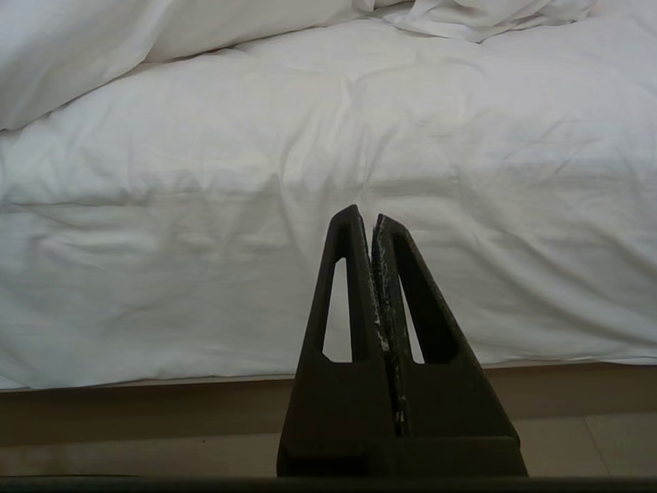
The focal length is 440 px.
**Question:** The spot at pixel (551, 401) and the spot at pixel (527, 107): which is further from the camera?
Options: the spot at pixel (551, 401) | the spot at pixel (527, 107)
**Answer:** the spot at pixel (551, 401)

**Question:** The spot at pixel (458, 224) and the spot at pixel (589, 411): which is further from the camera?
Options: the spot at pixel (589, 411) | the spot at pixel (458, 224)
**Answer:** the spot at pixel (589, 411)

**Question:** The spot at pixel (240, 413) and the spot at pixel (9, 381): which is further from the camera?
Options: the spot at pixel (240, 413) | the spot at pixel (9, 381)
**Answer:** the spot at pixel (240, 413)

**Question:** Please report the distance between the lens and the spot at pixel (462, 28).
Options: 0.97 meters | 0.50 meters
**Answer:** 0.50 meters

**Question:** Could you tell me how far apart the spot at pixel (240, 413) and the spot at pixel (462, 28) really are?
Options: 0.65 meters | 1.38 meters | 0.31 meters | 0.15 meters
**Answer:** 0.65 meters

